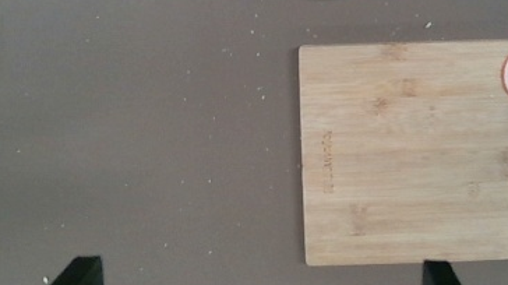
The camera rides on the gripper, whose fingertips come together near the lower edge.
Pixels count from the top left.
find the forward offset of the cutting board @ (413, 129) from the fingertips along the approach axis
386 mm.
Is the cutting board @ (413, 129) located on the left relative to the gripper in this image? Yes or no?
No.
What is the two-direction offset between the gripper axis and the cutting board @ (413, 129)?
127 mm right / 39 mm down.
